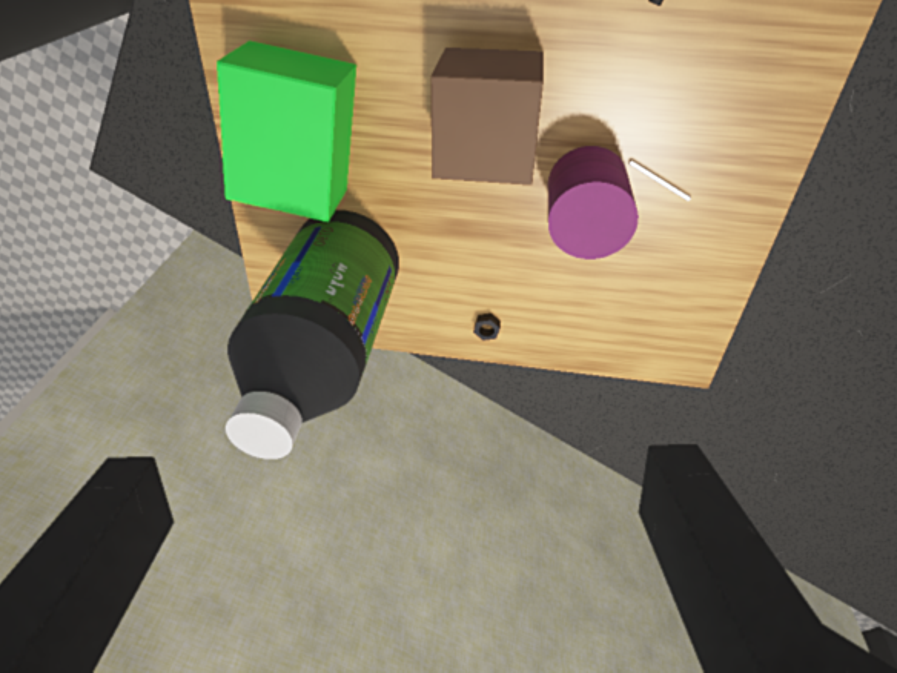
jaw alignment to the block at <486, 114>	2.7 cm right, then 4.7 cm up
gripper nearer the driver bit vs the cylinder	the cylinder
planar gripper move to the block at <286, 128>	6.7 cm left, then 3.7 cm up
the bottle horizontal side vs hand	left
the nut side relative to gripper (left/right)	right
